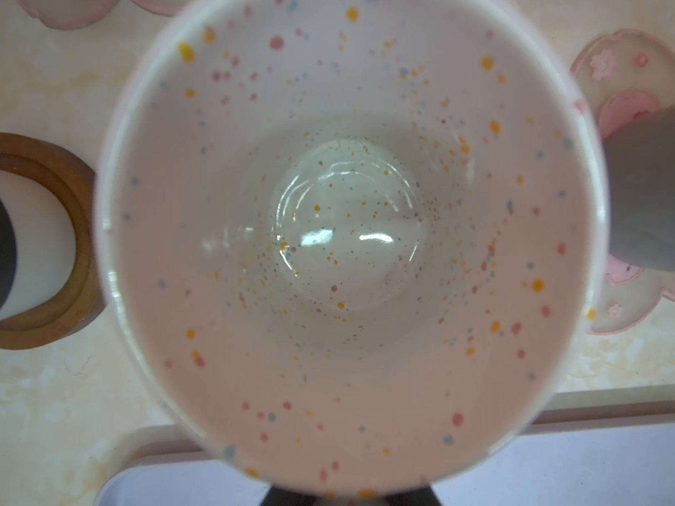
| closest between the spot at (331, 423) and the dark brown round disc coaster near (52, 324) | The spot at (331, 423) |
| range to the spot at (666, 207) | 11.5 cm |
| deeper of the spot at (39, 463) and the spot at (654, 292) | The spot at (39, 463) |
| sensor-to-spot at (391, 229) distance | 13.4 cm |
